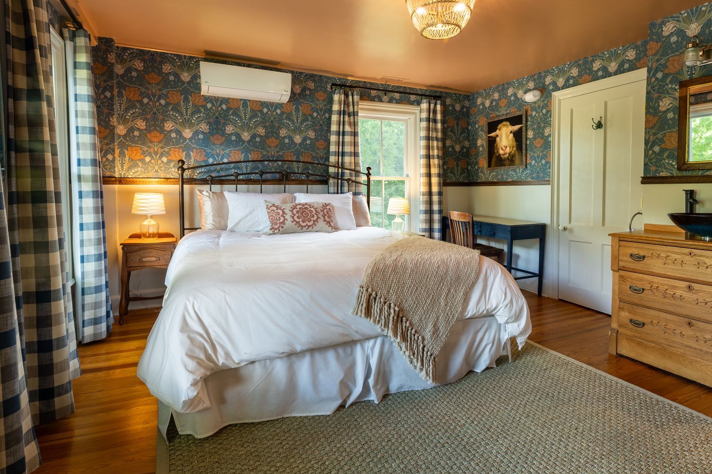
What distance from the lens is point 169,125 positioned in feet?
13.0

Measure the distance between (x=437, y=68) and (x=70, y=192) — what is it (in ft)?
11.2

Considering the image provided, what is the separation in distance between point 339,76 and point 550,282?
317 cm

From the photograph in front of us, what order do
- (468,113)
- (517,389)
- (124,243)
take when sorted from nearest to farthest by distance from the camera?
(517,389)
(124,243)
(468,113)

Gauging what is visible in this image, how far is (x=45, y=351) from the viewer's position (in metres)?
2.06

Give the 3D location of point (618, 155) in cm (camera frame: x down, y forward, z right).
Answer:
(-74, 355, 235)

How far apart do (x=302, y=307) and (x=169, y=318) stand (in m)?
0.58

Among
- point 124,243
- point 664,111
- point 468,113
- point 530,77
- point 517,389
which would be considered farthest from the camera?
point 468,113

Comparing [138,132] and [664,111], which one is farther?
[138,132]

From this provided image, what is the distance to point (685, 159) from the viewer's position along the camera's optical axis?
2753 millimetres

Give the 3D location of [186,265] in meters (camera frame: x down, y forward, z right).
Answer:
(0.15, 2.32, -0.90)

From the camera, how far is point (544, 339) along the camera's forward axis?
10.3 feet

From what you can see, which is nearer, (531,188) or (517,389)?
(517,389)

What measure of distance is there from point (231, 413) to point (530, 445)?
136 centimetres

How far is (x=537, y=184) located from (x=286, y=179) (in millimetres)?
2678

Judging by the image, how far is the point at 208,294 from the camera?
1.93m

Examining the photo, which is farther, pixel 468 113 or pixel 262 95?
pixel 468 113

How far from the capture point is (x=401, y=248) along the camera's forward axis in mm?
2534

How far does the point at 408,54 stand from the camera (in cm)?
374

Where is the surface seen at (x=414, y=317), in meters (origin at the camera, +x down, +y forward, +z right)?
(0.42, 2.23, 0.32)

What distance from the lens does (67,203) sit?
3.22 m

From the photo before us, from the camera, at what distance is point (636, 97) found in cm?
333

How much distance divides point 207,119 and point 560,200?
11.9 ft
